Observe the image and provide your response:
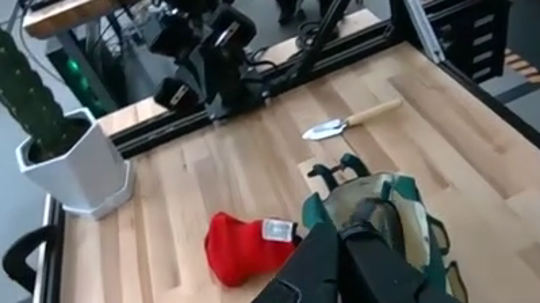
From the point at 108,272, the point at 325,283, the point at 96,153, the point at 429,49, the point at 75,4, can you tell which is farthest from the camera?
the point at 75,4

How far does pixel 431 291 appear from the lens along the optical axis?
0.225 feet

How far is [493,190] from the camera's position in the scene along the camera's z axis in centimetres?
57.5

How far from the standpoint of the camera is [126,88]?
239.6cm

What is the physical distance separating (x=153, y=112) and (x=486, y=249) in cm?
70.5

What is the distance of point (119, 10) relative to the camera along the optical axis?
1768mm

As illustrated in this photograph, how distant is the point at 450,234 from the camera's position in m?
0.547

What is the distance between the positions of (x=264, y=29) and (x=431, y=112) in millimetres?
2455

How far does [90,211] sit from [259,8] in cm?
280.1

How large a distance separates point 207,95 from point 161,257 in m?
0.254

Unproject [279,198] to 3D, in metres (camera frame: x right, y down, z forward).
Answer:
(0.016, 0.073, 0.681)

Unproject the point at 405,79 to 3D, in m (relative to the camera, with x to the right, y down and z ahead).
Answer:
(0.252, -0.134, 0.808)

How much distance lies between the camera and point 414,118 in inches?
28.49

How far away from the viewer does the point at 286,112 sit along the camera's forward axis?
83.6 centimetres

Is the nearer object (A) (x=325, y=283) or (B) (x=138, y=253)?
(A) (x=325, y=283)

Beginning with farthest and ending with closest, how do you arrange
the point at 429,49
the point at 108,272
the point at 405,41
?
the point at 405,41 > the point at 429,49 > the point at 108,272

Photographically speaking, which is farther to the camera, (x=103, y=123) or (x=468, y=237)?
(x=103, y=123)

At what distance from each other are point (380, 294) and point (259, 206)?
61.7 cm

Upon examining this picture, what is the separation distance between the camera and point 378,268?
7.7cm

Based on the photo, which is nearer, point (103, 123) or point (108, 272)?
point (108, 272)

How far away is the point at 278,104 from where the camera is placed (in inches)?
33.93

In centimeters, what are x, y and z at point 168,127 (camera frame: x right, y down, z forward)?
(-19.9, -4.6, 88.8)

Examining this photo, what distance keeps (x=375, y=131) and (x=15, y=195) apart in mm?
2334
